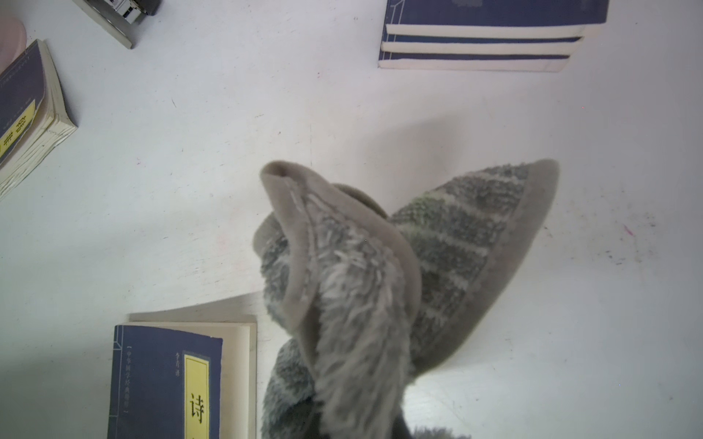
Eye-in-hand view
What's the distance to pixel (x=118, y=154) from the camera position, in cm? 23.8 centimeters.
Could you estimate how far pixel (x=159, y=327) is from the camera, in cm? Pixel (x=159, y=327) sits about 20.8 centimeters away.
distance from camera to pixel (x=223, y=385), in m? It's roughly 0.192 meters from the lens.
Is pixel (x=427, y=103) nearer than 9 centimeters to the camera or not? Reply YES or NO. NO.
